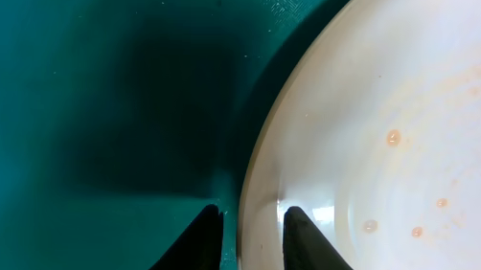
From the end effector fingertips to the smeared white plate seen at (424, 110) it is 2.8 in.
The end effector points straight at the turquoise tray seen at (59, 81) after shifting 2.2 in to the left and 1.6 in up.
